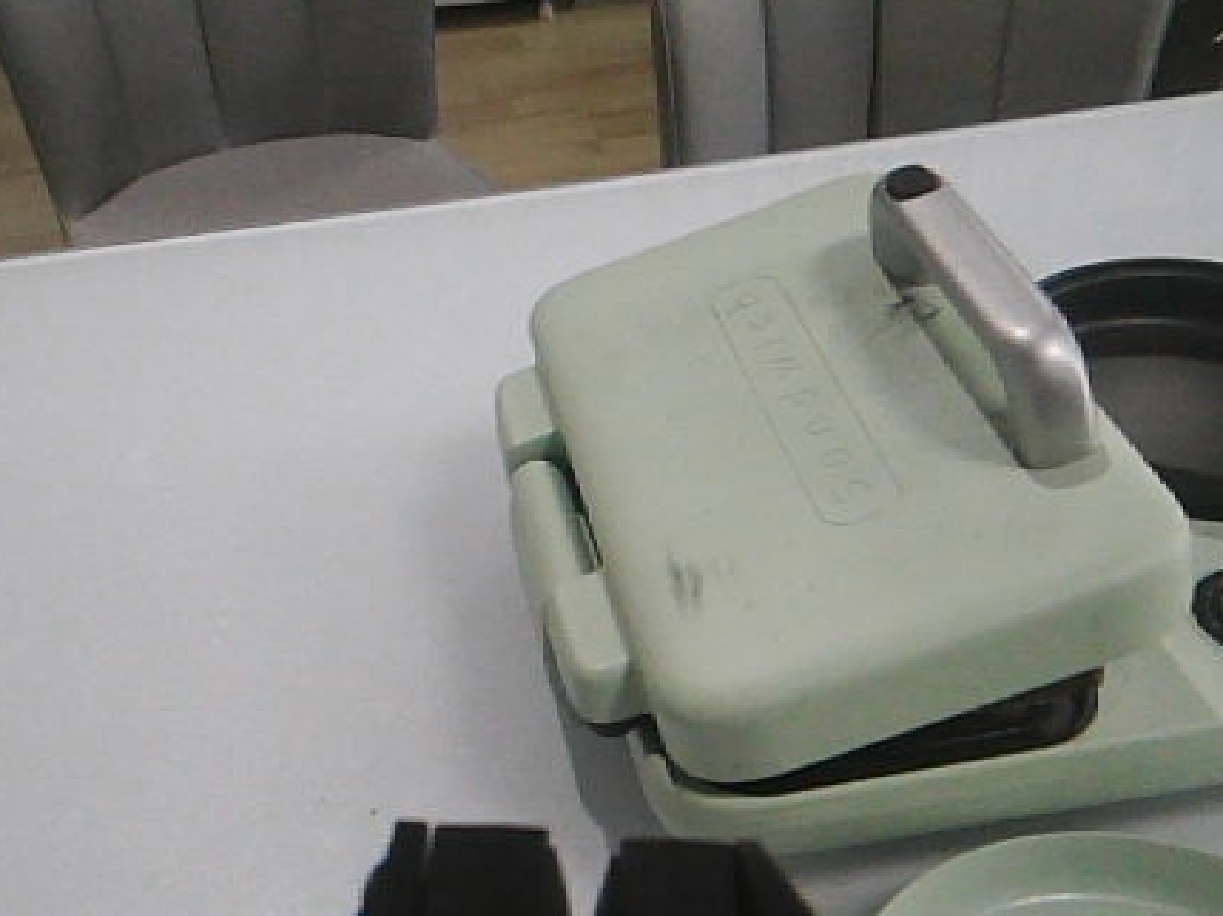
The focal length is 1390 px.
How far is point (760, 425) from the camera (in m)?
0.468
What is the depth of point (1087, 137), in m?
0.897
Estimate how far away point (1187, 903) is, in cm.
44.1
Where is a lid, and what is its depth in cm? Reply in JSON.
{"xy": [866, 522], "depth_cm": 42.4}
